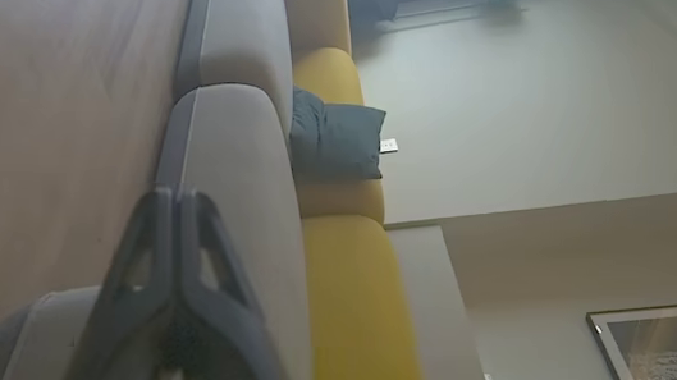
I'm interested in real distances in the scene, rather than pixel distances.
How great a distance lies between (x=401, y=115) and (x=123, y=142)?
5.959 ft

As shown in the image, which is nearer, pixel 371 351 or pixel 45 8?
pixel 45 8

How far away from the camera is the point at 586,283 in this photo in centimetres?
271.3

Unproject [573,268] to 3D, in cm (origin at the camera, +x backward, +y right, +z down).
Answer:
(-276.5, 90.0, 29.8)

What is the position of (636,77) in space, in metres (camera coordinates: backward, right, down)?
(-3.249, 1.363, -0.538)

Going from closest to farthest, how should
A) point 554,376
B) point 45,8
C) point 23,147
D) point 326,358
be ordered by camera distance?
point 23,147
point 45,8
point 326,358
point 554,376

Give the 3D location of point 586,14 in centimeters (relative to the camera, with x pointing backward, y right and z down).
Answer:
(-370.2, 132.2, -96.4)

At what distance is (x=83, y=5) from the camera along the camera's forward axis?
1.236 metres

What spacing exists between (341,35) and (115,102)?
5.476 feet

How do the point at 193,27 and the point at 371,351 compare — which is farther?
the point at 193,27

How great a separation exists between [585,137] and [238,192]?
1.953m

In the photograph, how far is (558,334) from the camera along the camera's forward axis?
8.341 ft

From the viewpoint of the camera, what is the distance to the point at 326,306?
1.865 meters

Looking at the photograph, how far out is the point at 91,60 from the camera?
1.257 meters

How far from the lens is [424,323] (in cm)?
214.4

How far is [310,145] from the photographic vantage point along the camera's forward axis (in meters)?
2.173

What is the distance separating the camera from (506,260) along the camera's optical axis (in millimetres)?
2786

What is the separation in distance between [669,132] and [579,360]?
1.112 metres

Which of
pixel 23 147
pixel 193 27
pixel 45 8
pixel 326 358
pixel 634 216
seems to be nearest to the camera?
pixel 23 147

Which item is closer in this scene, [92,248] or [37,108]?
[37,108]

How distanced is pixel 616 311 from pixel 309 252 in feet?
4.185

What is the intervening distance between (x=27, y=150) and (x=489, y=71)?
8.888 feet

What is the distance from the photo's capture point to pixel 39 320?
70.1 cm
